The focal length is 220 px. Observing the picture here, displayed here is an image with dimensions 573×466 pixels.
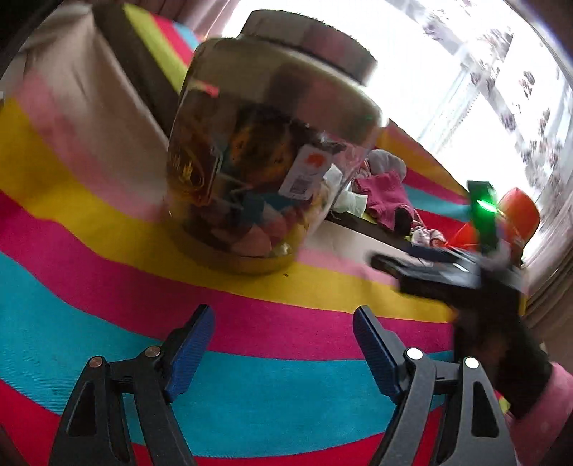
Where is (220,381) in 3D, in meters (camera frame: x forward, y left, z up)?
(0.083, 0.029, -0.062)

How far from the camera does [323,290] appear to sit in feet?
0.496

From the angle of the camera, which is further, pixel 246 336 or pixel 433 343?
pixel 433 343

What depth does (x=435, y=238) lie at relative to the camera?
1.032ft

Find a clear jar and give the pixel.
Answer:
(265,161)

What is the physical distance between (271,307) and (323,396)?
0.194 feet

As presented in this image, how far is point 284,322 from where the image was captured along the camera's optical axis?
0.121 metres

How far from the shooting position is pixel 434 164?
0.381 m

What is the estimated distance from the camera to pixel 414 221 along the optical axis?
1.167 feet

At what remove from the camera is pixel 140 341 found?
0.264ft

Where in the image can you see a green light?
[484,206]

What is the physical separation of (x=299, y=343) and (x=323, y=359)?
0.017 m

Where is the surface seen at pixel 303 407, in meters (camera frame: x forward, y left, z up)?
(0.088, -0.010, -0.080)

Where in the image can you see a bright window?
(466,72)

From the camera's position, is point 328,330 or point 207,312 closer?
point 207,312

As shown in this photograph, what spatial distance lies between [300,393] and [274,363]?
21 mm

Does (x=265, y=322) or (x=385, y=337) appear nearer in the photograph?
(x=385, y=337)

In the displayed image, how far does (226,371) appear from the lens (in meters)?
0.088

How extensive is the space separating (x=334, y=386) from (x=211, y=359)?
6.8 centimetres

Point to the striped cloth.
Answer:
[107, 287]

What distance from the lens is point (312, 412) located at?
87 mm
